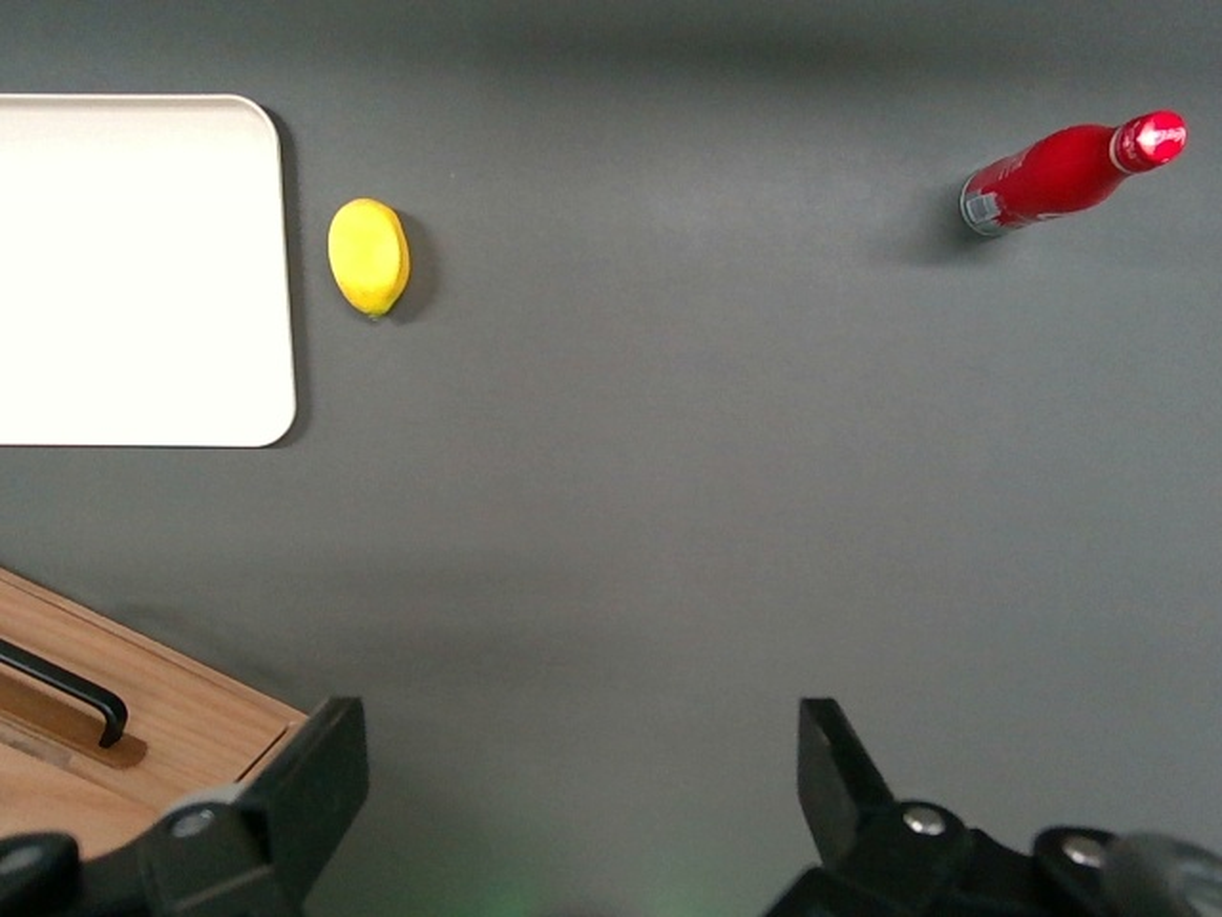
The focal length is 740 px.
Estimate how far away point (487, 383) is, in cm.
59.7
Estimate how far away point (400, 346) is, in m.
0.592
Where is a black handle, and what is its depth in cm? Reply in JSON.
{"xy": [71, 686], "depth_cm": 49.8}
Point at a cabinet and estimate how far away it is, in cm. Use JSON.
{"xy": [172, 725], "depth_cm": 55.6}
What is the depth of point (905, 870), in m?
0.086
